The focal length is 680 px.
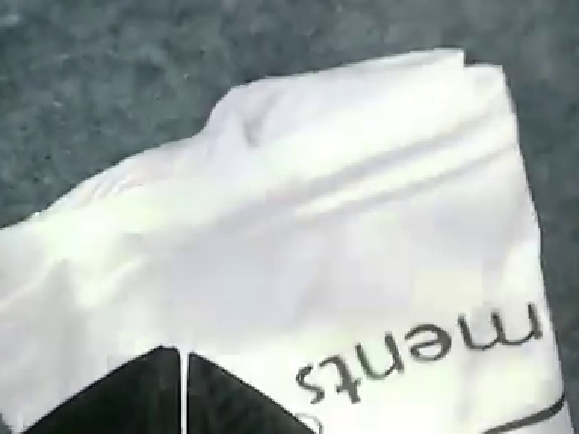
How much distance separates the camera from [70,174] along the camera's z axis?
0.600 feet

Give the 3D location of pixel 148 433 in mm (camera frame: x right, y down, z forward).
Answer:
(-24, 37, 113)

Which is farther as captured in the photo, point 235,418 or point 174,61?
point 174,61

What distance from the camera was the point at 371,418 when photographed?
20.6 cm

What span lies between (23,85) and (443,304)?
0.431 feet

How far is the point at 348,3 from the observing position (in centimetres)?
18.0

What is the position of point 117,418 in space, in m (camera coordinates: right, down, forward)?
(-0.028, 0.033, 0.108)

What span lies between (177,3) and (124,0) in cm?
1.3

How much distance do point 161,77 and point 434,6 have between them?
0.073 metres

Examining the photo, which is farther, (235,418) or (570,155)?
(570,155)

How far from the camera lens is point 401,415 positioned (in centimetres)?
20.8

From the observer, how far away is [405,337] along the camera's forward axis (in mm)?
203

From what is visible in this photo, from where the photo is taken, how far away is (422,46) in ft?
0.609

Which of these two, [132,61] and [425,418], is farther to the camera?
[425,418]

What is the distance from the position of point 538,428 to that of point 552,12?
12.3 centimetres

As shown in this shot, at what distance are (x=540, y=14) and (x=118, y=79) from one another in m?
0.111

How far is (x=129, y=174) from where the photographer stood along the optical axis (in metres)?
0.177

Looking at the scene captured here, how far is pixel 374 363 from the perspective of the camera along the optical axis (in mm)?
202

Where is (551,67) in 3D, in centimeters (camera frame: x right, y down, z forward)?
(6.9, -4.0, 19.2)

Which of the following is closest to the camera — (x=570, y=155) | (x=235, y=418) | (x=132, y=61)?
(x=235, y=418)

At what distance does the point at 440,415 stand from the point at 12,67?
158 mm

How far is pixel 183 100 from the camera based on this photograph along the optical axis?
18.1 centimetres

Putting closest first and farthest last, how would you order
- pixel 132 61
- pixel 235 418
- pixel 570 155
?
pixel 235 418 < pixel 132 61 < pixel 570 155
